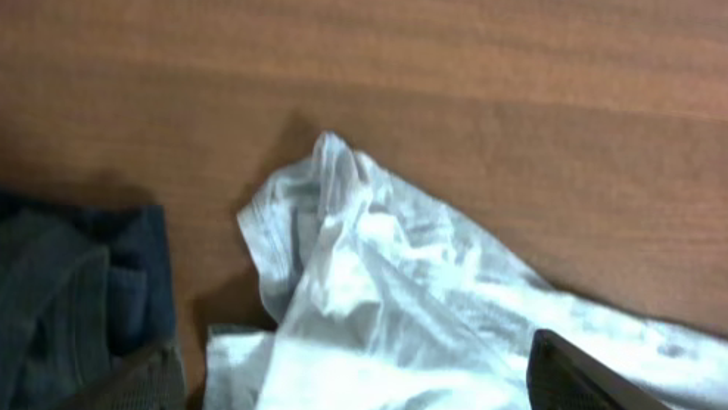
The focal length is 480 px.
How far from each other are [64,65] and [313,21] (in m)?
0.16

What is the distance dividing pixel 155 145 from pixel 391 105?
0.15 meters

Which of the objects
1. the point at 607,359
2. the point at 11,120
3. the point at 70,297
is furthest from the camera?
the point at 607,359

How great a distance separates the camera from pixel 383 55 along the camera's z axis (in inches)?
12.39

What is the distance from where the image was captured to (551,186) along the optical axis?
0.33 meters

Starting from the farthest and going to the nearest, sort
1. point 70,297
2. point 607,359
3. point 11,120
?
1. point 607,359
2. point 11,120
3. point 70,297

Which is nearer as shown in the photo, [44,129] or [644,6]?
[44,129]

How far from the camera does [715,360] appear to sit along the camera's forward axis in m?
0.33

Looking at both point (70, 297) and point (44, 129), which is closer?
point (70, 297)

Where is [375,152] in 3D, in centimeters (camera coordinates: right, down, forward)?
(0.7, -3.4, 31.0)

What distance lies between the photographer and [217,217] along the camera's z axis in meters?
0.29

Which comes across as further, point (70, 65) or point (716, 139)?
point (716, 139)

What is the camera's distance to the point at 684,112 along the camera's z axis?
13.51 inches

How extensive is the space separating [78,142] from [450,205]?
9.22 inches

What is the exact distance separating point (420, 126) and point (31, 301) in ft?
0.76

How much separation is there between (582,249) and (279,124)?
21.9cm

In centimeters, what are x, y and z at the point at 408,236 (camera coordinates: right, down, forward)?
(2.9, 2.0, 30.7)

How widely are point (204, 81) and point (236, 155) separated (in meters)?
0.05

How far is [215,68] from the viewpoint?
299mm

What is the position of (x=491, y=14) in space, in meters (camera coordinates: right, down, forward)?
(0.088, -0.132, 0.327)

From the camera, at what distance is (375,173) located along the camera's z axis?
307 mm

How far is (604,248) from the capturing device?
328mm

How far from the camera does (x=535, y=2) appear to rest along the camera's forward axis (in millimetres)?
332
